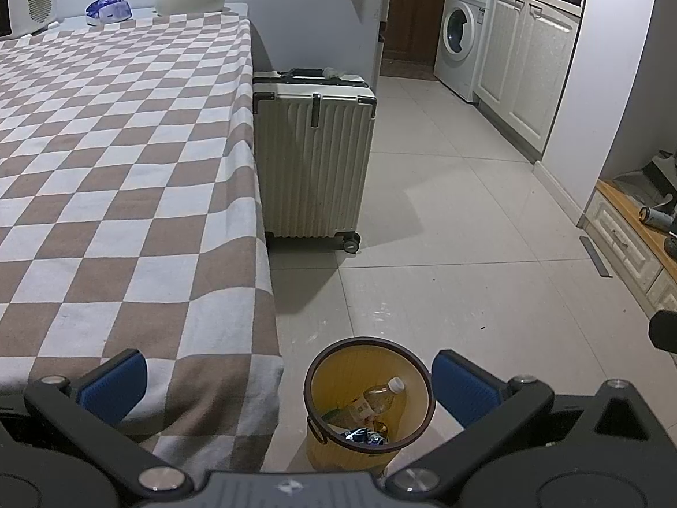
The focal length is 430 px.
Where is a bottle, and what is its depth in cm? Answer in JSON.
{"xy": [378, 398], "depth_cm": 84.5}
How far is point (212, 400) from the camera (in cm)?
19.0
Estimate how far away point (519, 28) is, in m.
1.886
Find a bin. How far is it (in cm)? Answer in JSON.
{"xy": [355, 364], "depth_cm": 84.7}
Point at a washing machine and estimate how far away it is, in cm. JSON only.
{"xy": [468, 4], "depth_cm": 233.8}
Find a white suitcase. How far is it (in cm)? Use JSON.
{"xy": [313, 127], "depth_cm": 112.4}
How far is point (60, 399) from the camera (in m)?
0.081
